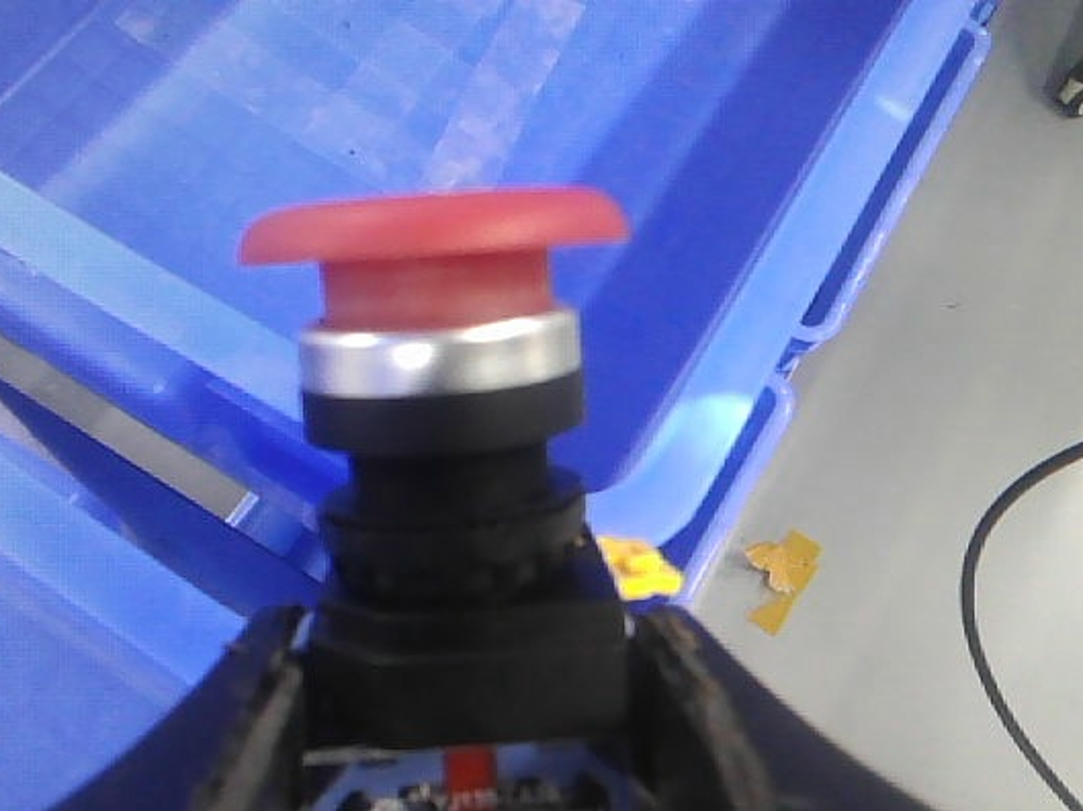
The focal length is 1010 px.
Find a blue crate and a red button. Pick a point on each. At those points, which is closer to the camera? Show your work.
Blue crate: at (486, 123), depth: about 43.8 cm
Red button: at (435, 230), depth: about 9.6 cm
Depths: 9.6 < 43.8
Answer: red button
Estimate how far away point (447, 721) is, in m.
0.101
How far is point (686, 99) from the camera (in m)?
0.465
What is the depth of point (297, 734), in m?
0.100
